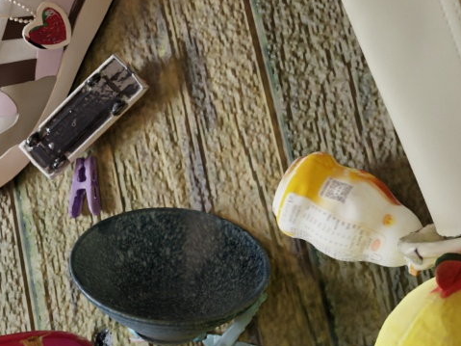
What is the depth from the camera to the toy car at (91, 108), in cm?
70.6
